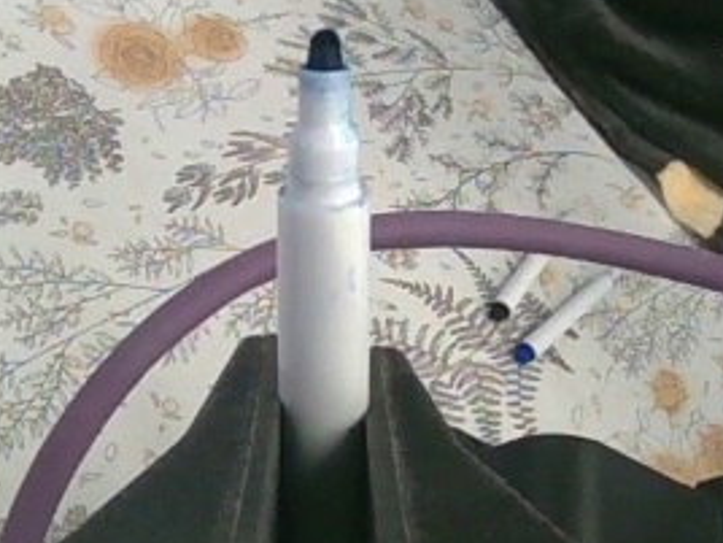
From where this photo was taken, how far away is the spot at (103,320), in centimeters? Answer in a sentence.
The camera is separated from the spot at (103,320) by 45.8 centimeters.

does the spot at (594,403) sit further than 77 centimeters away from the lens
nope

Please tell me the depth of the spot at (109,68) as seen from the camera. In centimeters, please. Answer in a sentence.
The spot at (109,68) lies at roughly 52.0 centimeters from the camera.

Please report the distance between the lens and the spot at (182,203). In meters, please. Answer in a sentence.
The camera sees the spot at (182,203) at a depth of 0.498 meters.

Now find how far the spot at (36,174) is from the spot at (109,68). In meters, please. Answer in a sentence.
The vector from the spot at (109,68) to the spot at (36,174) has a length of 0.068 meters.

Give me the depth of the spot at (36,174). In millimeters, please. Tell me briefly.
The spot at (36,174) is at a depth of 480 millimeters.

